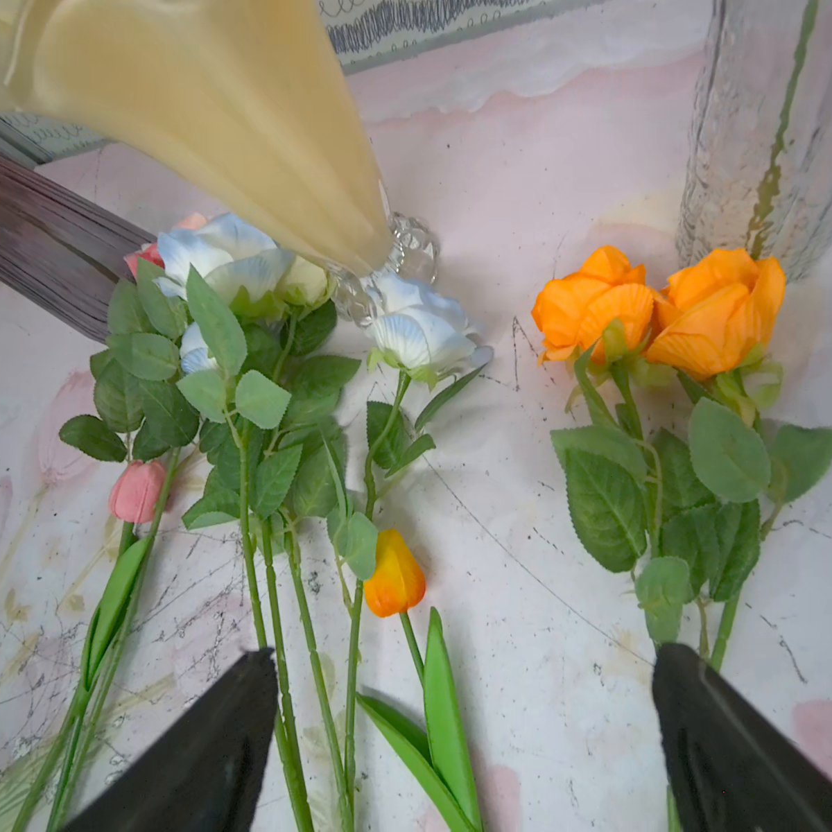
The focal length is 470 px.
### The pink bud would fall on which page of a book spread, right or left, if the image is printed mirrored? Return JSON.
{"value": "right"}

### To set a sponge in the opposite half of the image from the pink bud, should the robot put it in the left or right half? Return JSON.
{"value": "right"}

